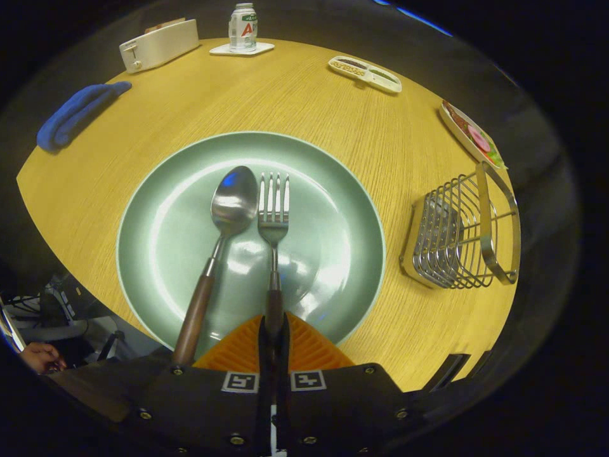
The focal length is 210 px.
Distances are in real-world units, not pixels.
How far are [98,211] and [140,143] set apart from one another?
0.102 m

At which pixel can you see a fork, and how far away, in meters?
(273, 221), 0.164 meters

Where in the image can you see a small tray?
[365, 73]

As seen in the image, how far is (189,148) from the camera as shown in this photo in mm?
144

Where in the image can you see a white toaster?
(158, 44)

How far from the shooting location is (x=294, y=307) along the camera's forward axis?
0.151 m

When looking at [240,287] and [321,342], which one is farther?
[240,287]

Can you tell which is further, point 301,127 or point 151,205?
point 301,127

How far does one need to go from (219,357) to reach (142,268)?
10.3 centimetres

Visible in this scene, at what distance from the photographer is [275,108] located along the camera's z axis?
0.217m

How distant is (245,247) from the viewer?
0.520 ft

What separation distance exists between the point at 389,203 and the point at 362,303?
12.3 centimetres

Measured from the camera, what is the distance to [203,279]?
128 mm

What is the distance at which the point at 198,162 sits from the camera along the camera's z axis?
6.16 inches

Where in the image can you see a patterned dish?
[472, 134]

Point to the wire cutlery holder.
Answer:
(460,235)

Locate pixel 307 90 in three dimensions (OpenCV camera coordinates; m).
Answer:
(0.014, -0.231, 0.240)

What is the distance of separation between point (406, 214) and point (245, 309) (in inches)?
7.53

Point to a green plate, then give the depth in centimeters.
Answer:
(322,190), 18.1 centimeters

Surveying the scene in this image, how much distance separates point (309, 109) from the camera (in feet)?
0.744

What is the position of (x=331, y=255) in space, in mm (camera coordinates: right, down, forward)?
(22, 25, 168)

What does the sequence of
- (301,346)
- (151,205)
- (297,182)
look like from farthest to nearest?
1. (297,182)
2. (151,205)
3. (301,346)

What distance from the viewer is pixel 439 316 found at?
0.606 feet
